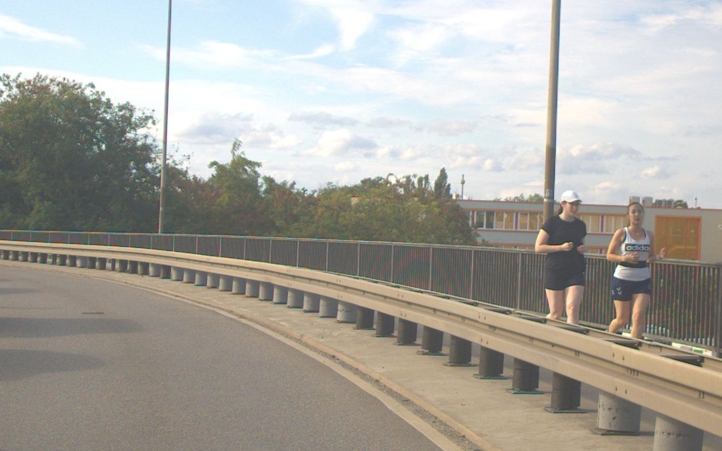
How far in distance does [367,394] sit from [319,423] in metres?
2.15

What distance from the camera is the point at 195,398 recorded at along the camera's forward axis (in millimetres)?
14822

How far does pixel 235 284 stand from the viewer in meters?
35.0

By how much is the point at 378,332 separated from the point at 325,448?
31.7 ft

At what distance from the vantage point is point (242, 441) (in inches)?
471

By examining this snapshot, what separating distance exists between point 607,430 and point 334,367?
595 cm

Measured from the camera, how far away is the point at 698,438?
10132mm

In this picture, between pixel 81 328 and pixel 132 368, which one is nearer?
pixel 132 368

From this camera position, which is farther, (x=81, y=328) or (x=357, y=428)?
(x=81, y=328)

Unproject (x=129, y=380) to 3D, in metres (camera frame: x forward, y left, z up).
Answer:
(16.24, 2.13, -1.42)

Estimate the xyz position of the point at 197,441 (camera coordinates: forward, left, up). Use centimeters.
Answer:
(1206, 112, -147)

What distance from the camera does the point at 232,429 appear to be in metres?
12.7

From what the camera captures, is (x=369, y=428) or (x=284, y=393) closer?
(x=369, y=428)

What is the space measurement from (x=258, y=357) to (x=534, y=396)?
5.59 meters

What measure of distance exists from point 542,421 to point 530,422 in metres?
0.09

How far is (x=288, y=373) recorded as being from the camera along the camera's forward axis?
17.2 meters

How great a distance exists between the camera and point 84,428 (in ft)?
41.3

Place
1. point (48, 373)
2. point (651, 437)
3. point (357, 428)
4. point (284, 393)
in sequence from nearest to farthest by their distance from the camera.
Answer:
point (651, 437), point (357, 428), point (284, 393), point (48, 373)

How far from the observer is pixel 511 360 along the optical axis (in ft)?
50.4

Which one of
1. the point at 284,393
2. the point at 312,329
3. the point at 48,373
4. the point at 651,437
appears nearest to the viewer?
the point at 651,437

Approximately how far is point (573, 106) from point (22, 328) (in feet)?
26.7

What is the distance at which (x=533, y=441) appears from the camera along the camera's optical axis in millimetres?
11604

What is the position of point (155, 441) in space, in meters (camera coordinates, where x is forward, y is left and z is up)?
(11.95, 1.39, -1.46)
